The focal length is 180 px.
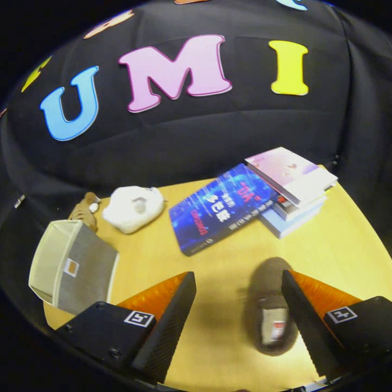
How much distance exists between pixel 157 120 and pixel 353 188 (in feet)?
3.084

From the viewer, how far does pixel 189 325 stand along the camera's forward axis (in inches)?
10.85

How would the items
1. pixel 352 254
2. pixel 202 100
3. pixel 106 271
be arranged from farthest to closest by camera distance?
pixel 202 100, pixel 106 271, pixel 352 254

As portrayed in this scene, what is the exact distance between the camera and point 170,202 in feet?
2.024

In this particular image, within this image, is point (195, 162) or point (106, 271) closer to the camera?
point (106, 271)

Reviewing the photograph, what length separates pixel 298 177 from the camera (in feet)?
1.337

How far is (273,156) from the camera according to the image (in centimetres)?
52.4

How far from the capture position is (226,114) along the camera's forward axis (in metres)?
0.579

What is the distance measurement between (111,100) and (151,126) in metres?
0.211

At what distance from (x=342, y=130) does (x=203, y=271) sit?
2.947 feet

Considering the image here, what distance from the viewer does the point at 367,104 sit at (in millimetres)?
383

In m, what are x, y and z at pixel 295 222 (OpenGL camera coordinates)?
(0.230, -0.071, -0.368)

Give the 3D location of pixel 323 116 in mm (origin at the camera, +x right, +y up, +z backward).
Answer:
(514, 410, -552)

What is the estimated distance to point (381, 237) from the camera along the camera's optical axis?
0.449m

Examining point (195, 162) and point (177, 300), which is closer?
point (177, 300)

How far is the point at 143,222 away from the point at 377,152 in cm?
94.8

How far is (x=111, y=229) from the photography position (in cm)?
57.6
